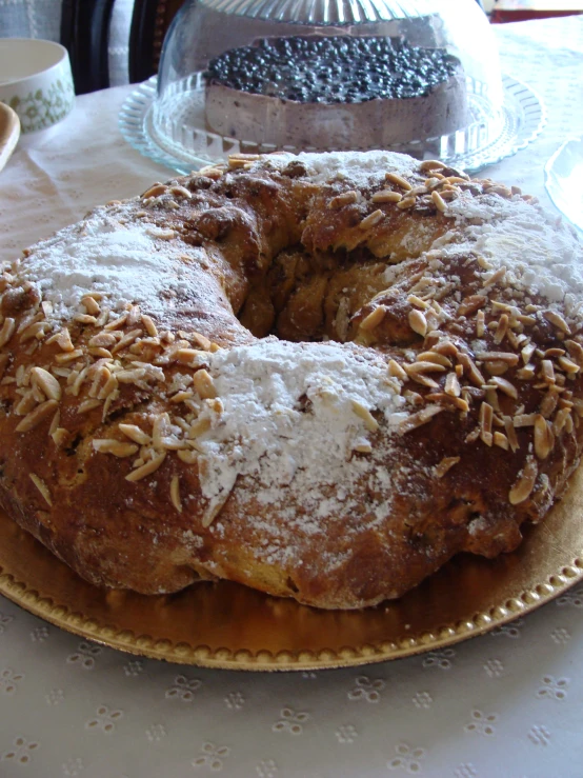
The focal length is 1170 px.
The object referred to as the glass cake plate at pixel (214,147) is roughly 32 cm long.
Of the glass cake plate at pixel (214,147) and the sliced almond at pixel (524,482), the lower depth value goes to the sliced almond.
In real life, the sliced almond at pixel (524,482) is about 2 cm long.
